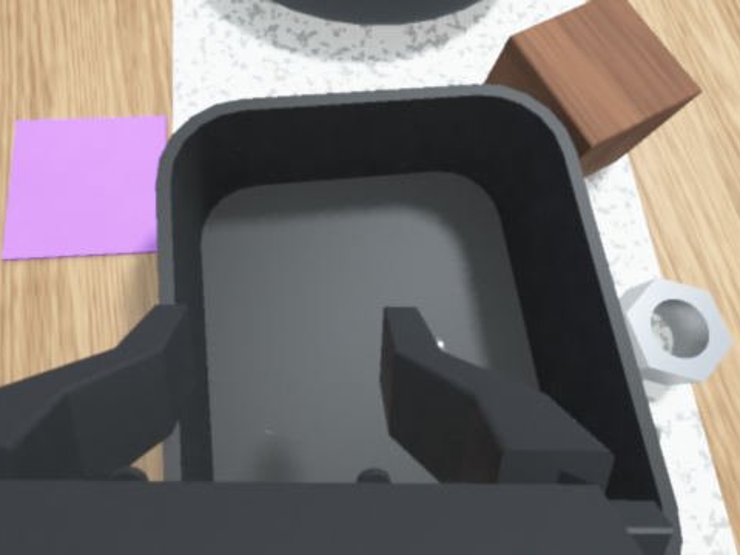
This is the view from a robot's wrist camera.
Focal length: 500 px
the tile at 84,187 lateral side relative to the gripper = left
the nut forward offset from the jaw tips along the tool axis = 7.7 cm
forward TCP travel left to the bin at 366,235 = 10.1 cm
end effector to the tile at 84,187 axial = 10.8 cm
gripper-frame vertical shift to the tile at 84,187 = 1.9 cm up
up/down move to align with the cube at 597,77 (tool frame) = 6.5 cm up
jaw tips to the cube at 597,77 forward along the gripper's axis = 9.3 cm
